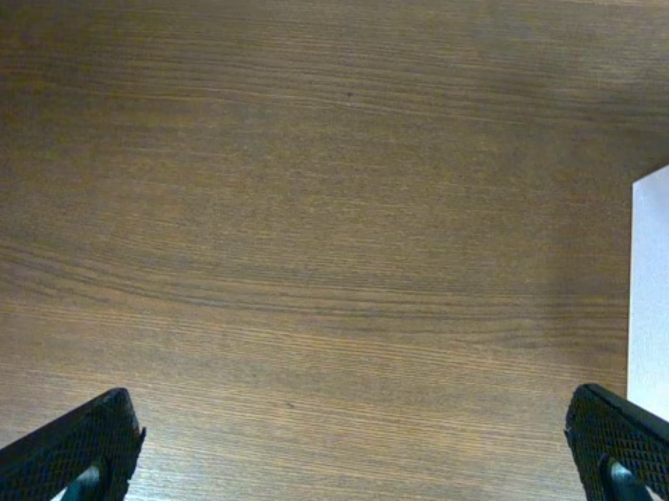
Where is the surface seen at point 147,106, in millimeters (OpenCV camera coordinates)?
(-156, -120, 384)

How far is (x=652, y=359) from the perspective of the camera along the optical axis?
0.28 m

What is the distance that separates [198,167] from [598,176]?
312 millimetres

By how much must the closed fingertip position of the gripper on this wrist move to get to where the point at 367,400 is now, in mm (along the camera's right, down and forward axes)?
(20, 75, 234)

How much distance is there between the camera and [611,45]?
34.5 cm

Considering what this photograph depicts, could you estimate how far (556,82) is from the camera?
1.133 ft

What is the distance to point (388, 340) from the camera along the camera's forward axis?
0.33 metres

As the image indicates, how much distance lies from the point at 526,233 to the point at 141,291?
0.30m

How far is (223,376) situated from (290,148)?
184mm

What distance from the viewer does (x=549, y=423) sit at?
0.31 metres

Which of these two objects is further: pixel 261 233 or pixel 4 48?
pixel 4 48

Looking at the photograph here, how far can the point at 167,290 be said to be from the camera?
0.36 m

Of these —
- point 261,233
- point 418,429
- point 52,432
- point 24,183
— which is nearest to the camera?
point 52,432

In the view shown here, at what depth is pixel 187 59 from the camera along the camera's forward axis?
386mm

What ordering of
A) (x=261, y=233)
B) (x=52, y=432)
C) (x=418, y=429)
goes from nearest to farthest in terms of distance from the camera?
(x=52, y=432) → (x=418, y=429) → (x=261, y=233)

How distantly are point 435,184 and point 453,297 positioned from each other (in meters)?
0.09

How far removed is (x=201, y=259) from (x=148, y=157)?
9.7 cm

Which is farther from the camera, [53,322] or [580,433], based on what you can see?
[53,322]

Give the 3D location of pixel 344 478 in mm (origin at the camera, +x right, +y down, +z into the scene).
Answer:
(8, 164, 323)

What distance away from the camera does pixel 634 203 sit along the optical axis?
1.053 ft

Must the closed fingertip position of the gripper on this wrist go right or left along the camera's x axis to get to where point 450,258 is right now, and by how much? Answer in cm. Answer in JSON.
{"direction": "right", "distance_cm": 8.3}

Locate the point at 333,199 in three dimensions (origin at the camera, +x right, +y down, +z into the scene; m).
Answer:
(0.000, -0.039, 0.353)

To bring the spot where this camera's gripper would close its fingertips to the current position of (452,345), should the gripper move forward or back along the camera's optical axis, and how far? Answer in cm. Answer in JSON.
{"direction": "forward", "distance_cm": 23.2}

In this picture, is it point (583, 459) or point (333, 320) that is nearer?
point (583, 459)

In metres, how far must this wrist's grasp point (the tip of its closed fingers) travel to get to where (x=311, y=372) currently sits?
0.25

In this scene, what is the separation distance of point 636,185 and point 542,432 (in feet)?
0.63

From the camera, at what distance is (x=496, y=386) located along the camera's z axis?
319mm
